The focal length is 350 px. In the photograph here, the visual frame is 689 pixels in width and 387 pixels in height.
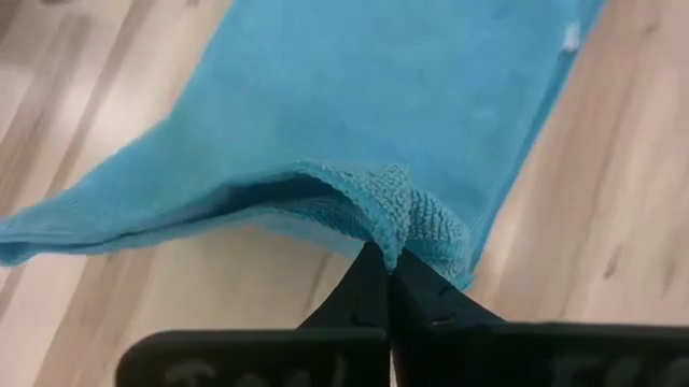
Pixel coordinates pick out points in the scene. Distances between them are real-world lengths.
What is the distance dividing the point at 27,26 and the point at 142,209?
159 mm

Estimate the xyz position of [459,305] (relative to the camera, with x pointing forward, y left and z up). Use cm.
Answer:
(6.6, -2.2, -2.1)

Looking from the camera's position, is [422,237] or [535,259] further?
[535,259]

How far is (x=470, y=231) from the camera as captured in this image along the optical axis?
0.599 feet

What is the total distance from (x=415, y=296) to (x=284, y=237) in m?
0.13

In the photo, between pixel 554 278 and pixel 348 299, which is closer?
pixel 348 299

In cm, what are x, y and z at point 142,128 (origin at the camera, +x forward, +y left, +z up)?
(21.1, 12.3, 4.1)

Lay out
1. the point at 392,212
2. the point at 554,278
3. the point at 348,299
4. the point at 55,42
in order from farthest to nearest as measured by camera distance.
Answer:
the point at 55,42, the point at 554,278, the point at 392,212, the point at 348,299

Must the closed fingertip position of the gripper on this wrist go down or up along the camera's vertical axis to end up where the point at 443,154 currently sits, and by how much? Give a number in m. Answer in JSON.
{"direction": "up", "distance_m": 0.041}

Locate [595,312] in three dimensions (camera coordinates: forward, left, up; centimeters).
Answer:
(17.5, -12.7, -5.9)

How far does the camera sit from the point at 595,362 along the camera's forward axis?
35mm

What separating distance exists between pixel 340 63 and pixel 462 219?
111 millimetres

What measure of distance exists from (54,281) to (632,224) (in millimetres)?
323

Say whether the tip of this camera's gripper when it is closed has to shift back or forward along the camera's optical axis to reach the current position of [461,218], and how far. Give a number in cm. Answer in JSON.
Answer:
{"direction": "forward", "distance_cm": 7.4}

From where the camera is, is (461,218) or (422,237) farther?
(461,218)

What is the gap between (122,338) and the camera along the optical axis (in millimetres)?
196

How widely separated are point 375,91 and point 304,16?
64mm

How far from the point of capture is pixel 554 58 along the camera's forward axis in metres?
0.19

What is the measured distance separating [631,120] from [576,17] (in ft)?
0.21

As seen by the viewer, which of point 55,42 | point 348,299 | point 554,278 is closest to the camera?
point 348,299

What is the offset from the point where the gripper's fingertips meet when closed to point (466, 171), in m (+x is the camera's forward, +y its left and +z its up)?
(0.078, -0.054, 0.031)

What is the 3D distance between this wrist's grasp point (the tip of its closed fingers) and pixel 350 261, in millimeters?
83

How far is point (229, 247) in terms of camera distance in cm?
19.7

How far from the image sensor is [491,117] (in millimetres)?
190

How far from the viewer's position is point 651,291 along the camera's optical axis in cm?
17.4

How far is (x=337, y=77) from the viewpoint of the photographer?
0.20 m

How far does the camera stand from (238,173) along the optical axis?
0.650ft
